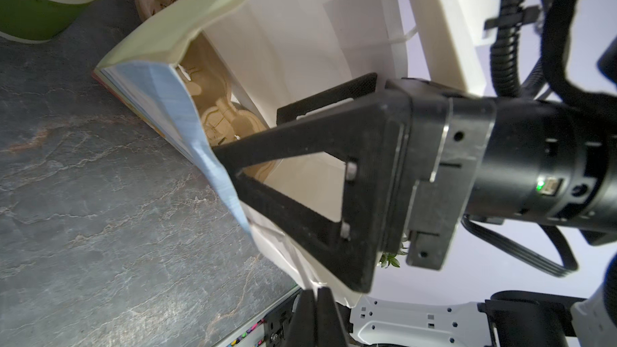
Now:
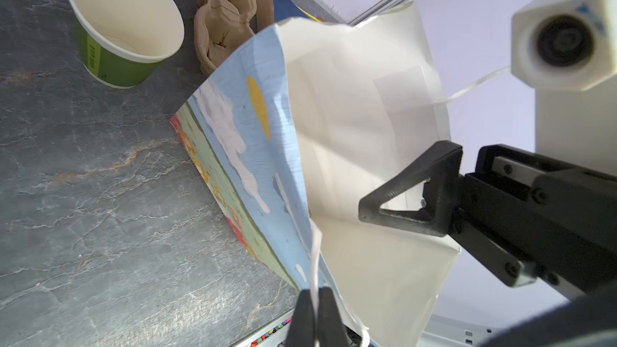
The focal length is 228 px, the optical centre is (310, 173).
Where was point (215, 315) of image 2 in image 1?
[165, 333]
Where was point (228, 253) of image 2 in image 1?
[181, 257]
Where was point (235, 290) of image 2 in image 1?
[190, 300]
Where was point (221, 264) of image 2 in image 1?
[172, 271]
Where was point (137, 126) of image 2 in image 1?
[49, 97]
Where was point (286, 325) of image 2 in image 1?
[251, 333]
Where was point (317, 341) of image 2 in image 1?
on the gripper
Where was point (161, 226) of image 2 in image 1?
[87, 227]
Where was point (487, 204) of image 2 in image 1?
moved
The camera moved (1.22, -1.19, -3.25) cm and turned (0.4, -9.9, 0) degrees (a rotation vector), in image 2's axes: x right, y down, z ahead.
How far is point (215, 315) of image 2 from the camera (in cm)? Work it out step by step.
Match in image 1: (165, 333)
Lens distortion: small, but non-square pixels can throw off triangulation
Depth by eye ≈ 33.8 cm
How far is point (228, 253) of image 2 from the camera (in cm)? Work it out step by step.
Match in image 1: (181, 257)
Lens distortion: small
Corrected for the turn = (181, 257) rotated by (-0.4, 9.9, 0) degrees = (229, 252)
Parallax in x = 229 - 228 = 1 px, too small to triangulate
Depth by eye ≈ 36.5 cm
